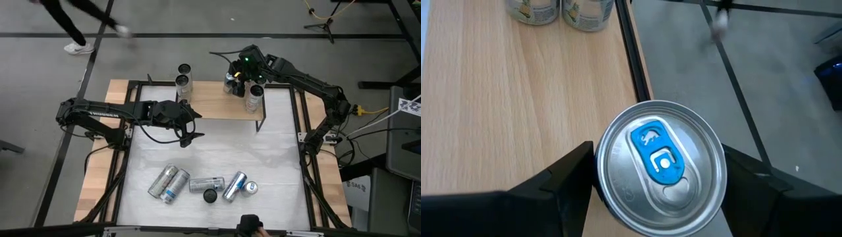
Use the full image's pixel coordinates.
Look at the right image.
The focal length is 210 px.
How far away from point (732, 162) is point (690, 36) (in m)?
1.850

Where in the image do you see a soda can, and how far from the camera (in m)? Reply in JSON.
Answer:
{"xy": [659, 160], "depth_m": 0.084}

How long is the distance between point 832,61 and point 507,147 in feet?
9.133

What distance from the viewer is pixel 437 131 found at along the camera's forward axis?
17.6 centimetres

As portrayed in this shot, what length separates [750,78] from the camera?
178.8cm

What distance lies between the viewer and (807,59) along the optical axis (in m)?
2.146

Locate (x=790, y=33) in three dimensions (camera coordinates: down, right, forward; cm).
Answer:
(-88.5, 167.3, 222.2)

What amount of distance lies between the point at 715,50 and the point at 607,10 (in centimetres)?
175.4

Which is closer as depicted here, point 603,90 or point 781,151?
point 603,90

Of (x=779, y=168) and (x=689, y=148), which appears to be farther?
(x=779, y=168)

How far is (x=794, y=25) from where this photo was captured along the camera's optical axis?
2304 mm

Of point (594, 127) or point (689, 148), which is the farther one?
point (594, 127)

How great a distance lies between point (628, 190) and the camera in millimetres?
80

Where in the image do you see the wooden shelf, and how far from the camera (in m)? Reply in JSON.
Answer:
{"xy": [500, 99], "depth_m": 0.200}

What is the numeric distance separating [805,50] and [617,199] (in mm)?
2887

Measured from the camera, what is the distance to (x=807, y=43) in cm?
224.6

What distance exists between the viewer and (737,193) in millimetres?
80

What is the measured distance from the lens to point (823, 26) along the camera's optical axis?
2486 mm

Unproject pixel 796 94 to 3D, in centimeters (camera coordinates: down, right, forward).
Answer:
(-20.8, 148.8, 189.9)
